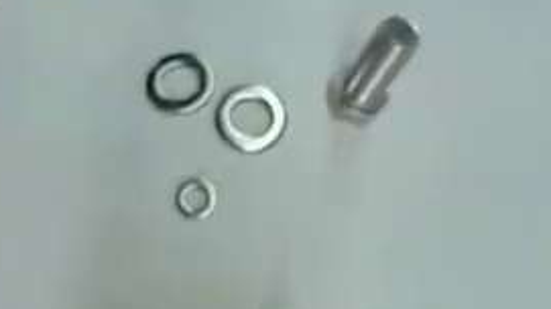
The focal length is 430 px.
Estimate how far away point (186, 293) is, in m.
0.19
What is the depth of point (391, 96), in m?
0.23
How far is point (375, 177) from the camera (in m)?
0.22
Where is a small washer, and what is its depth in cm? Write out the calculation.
Position in the image: (251, 143)
Opposite edges: (227, 142), (275, 94)
Span in pixels = √((275 − 227)² + (142 − 94)²) = 68 px
Real span ≈ 3.5 cm
Distance from the camera = focal length × real span / span in pixels = 430 × 3.5 / 68 = 22.1 cm
